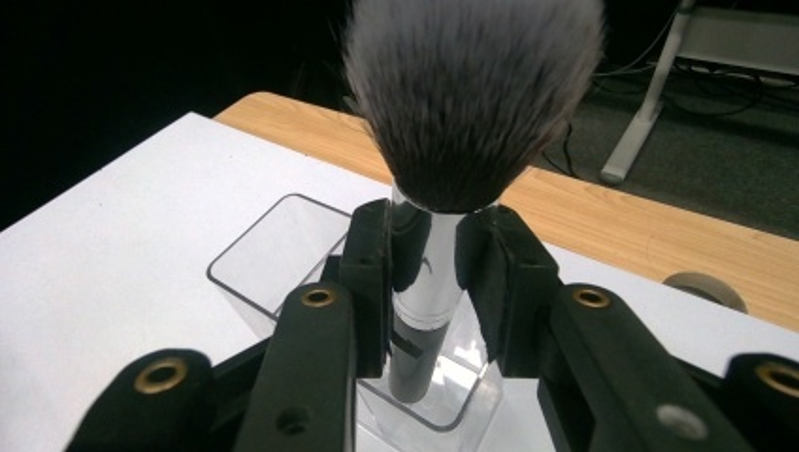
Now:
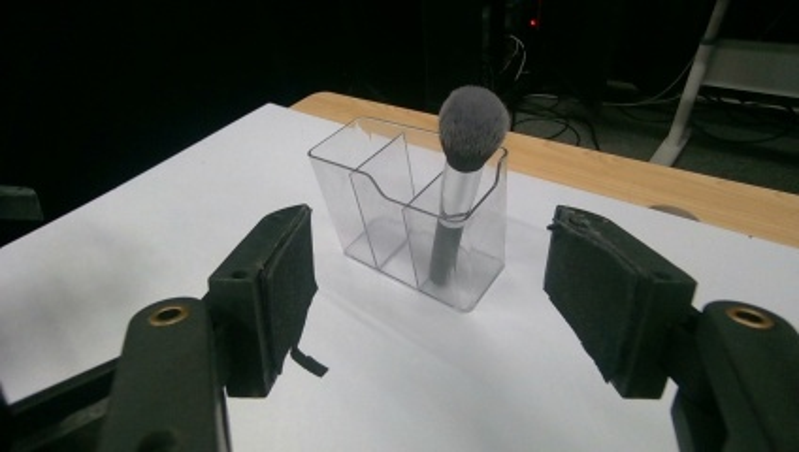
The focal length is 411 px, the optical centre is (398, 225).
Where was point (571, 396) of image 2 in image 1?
out of view
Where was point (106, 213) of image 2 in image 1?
out of view
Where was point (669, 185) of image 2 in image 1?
[699, 241]
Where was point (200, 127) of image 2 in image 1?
[124, 118]
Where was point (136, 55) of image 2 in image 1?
[25, 34]
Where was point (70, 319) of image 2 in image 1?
out of view
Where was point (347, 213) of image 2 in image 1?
hidden
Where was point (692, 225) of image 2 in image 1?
[746, 321]
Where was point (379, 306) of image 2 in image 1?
out of view
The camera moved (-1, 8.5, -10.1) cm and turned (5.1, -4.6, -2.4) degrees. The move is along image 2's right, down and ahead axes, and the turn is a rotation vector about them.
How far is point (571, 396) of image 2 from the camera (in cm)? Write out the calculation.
Match in image 1: out of view, so can't triangulate
Estimated depth ≈ 23.5 cm
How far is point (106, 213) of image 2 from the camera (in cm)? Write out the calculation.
Match in image 1: out of view, so can't triangulate
Estimated depth ≈ 46.3 cm
